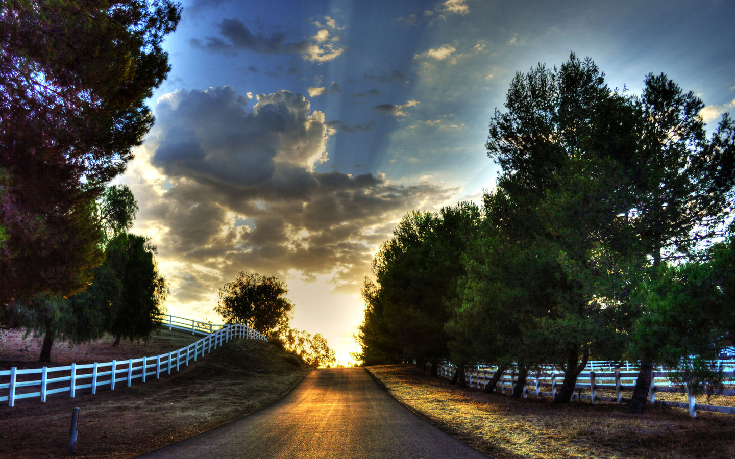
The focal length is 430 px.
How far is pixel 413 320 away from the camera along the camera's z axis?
1093 inches

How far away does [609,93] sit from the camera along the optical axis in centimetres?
1425

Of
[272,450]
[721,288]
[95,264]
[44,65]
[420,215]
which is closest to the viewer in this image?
[721,288]

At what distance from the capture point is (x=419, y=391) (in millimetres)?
20734

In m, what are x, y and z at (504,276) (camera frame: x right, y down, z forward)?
(4.86, 1.66, 15.17)

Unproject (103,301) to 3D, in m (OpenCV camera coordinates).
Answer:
(-14.69, 4.00, 23.78)

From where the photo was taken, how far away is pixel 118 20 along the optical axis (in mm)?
11195

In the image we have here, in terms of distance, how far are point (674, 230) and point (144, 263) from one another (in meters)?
29.2

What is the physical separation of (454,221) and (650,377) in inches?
727

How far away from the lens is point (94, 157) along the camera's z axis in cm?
1120

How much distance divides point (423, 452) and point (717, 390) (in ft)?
15.6

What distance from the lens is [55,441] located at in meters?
9.12

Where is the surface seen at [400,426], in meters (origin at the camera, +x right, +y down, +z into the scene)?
(0.83, 4.88, 10.59)

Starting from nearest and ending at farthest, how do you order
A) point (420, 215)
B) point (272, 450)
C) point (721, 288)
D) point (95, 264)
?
point (721, 288) < point (272, 450) < point (95, 264) < point (420, 215)

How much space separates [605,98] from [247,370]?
966 inches

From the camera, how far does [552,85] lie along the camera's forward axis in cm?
1598

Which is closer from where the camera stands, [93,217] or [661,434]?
[661,434]

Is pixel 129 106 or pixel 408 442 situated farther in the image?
pixel 129 106

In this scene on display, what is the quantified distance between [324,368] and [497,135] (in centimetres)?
3288

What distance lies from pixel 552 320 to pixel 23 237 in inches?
528

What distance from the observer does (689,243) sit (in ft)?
38.0

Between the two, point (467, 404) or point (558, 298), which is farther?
point (467, 404)

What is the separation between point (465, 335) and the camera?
19.9 meters
